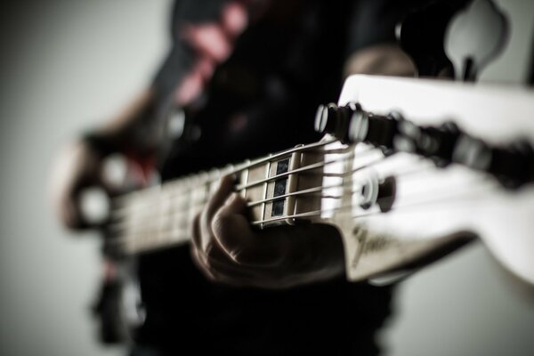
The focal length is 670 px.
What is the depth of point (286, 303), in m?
0.672
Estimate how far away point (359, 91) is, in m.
0.411
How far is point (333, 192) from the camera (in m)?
0.428
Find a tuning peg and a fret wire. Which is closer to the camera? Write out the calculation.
Tuning peg: pixel (334, 120), depth: about 38.2 cm
Fret wire: pixel (264, 190), depth: about 46.1 cm
Depths: 38.2 < 46.1
Closer: tuning peg
